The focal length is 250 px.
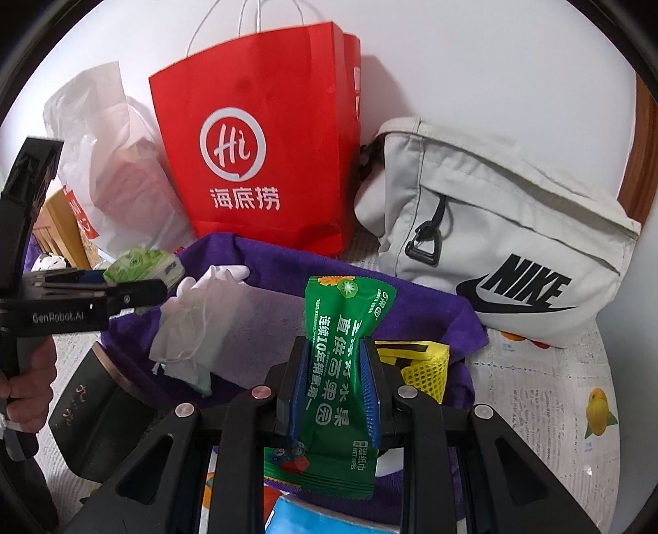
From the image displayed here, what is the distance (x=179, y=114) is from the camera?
0.198m

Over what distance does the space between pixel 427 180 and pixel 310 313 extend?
15.3 cm

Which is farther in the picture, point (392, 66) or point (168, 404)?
point (392, 66)

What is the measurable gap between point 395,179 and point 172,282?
0.206 meters

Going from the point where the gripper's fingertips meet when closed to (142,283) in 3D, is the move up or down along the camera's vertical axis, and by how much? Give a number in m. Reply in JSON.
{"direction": "up", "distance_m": 0.033}

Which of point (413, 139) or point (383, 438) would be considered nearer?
point (383, 438)

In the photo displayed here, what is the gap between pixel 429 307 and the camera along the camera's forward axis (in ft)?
0.769

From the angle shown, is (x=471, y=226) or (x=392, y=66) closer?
(x=471, y=226)

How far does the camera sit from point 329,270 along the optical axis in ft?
0.878

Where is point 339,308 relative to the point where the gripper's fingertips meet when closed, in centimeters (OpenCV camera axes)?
(0.1, -2.1, 0.3)

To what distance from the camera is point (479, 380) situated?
19.9 cm

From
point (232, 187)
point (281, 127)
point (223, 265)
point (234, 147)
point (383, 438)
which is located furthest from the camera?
point (223, 265)

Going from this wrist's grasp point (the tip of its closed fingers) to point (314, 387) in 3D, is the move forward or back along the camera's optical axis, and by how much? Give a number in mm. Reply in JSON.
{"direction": "back", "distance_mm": 22}

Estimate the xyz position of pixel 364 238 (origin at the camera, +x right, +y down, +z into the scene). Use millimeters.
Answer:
(42, -57, 352)

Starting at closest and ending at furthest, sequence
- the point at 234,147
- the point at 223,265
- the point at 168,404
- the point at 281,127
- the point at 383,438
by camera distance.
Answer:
1. the point at 383,438
2. the point at 168,404
3. the point at 281,127
4. the point at 234,147
5. the point at 223,265

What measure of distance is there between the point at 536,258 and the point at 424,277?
113mm

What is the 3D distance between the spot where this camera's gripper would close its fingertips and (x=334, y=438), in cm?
4.8

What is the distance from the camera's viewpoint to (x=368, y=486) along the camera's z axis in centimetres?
8.1

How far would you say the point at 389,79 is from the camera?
23.9 cm

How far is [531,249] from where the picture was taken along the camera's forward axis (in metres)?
0.170

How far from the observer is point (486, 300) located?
0.677 ft

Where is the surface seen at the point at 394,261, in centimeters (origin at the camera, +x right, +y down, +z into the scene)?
(5.9, -1.8, 24.6)

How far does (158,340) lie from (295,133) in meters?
0.225

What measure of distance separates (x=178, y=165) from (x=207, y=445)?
316 millimetres

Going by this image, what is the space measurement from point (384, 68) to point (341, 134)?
0.139 m

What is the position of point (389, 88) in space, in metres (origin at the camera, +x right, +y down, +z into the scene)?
(0.069, -0.240, 0.248)

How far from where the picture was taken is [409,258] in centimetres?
23.1
